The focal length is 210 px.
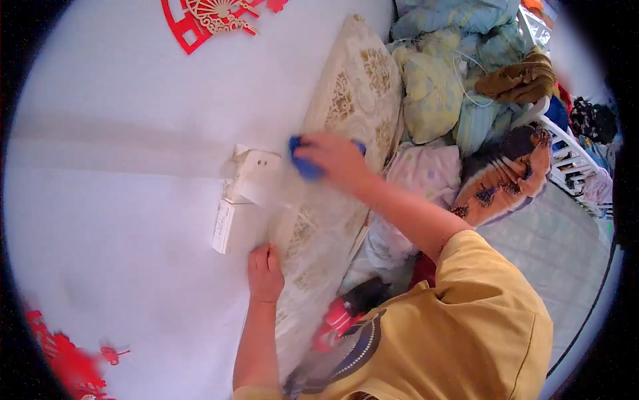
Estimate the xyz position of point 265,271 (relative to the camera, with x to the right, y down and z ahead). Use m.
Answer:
(-0.105, 0.151, 0.396)

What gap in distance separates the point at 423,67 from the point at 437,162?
35.6 cm

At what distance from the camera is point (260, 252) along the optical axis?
40.7 centimetres

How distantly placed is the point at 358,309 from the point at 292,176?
2.659 feet

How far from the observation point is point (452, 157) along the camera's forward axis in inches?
25.30

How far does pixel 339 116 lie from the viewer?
0.42 meters

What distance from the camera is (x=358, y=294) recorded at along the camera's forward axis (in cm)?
91.1

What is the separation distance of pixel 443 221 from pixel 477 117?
1.700 ft

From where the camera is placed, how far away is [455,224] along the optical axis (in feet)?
1.00

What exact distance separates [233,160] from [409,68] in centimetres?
62.6

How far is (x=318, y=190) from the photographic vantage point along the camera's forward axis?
43.8 cm

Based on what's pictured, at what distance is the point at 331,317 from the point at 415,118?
94.8 cm

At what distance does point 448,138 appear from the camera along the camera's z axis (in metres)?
0.64

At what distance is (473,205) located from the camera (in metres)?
0.52

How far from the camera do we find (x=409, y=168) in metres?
0.71

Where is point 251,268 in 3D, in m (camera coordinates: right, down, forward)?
(-0.136, 0.150, 0.401)

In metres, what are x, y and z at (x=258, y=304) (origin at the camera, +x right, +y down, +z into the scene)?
(-0.125, 0.228, 0.386)
